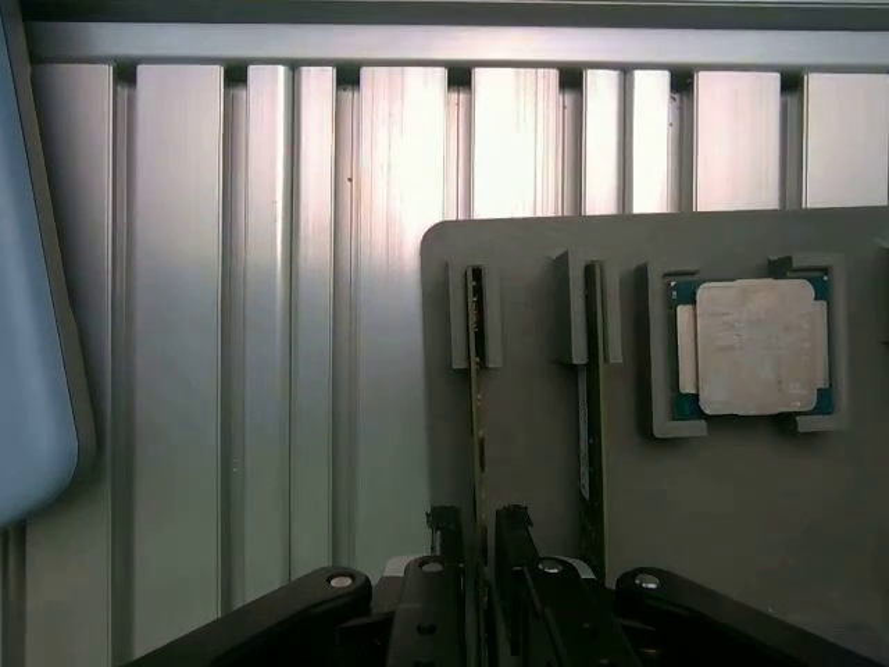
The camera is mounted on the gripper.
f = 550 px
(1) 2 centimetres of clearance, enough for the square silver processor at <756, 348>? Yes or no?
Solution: no
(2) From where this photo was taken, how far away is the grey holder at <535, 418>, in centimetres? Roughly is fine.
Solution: around 19 centimetres
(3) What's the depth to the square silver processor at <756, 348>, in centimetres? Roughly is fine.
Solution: around 17 centimetres
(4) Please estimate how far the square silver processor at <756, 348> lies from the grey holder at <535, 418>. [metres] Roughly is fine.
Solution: around 0.07 metres
